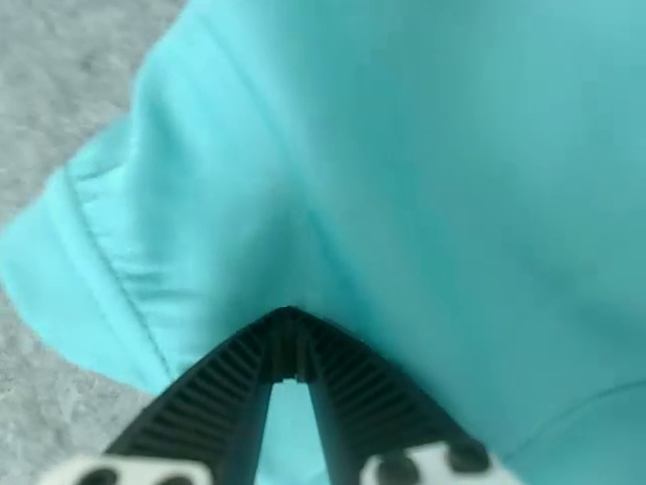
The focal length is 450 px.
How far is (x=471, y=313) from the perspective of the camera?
11.9 centimetres

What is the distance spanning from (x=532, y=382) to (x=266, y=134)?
0.310 ft

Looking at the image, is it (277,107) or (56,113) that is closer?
(277,107)

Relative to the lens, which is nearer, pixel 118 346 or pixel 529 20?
pixel 529 20

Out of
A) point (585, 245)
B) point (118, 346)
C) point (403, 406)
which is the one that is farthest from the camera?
point (118, 346)

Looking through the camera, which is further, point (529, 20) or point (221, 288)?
point (221, 288)

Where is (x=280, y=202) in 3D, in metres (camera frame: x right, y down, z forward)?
(-0.011, -0.011, 0.122)

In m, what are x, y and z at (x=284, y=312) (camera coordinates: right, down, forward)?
(-0.010, 0.019, 0.123)

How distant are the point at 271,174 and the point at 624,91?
0.087 metres

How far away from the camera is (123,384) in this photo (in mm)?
154

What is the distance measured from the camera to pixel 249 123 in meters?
0.120

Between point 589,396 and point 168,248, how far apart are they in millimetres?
117

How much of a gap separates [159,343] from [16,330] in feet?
0.225

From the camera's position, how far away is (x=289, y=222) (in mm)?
123

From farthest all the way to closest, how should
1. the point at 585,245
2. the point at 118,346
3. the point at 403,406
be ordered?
the point at 118,346 > the point at 585,245 > the point at 403,406

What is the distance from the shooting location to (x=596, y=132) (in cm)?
10.8

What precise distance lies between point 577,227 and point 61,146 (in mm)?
155

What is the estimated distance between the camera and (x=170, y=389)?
0.315 feet

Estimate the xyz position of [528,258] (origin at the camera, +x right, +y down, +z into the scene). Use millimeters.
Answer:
(52, 4, 115)

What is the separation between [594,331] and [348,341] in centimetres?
6.1

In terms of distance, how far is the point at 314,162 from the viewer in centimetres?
11.9

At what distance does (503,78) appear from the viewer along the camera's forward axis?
4.30 inches

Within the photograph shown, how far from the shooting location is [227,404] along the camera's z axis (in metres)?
0.094
